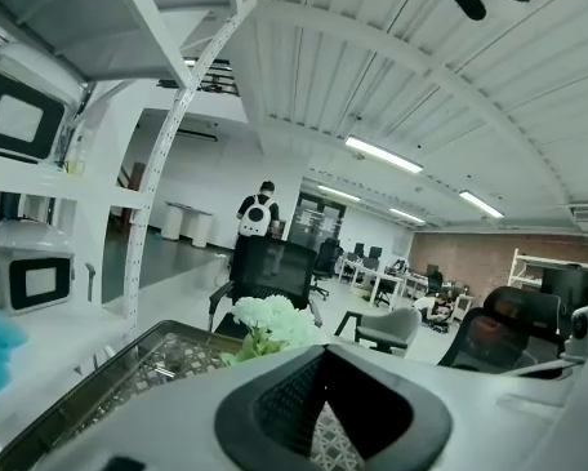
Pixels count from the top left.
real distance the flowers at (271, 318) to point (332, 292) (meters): 3.86
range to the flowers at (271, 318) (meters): 0.25
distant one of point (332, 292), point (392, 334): point (332, 292)
